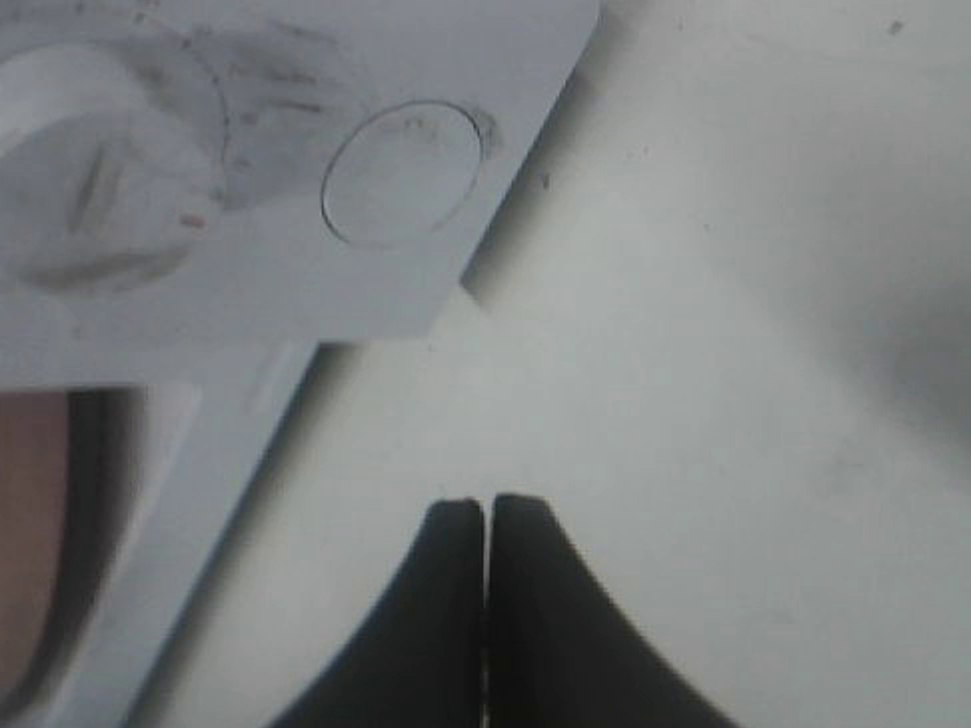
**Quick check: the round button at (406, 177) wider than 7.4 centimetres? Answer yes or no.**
no

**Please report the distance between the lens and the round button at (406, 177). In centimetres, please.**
The depth is 19.9 centimetres.

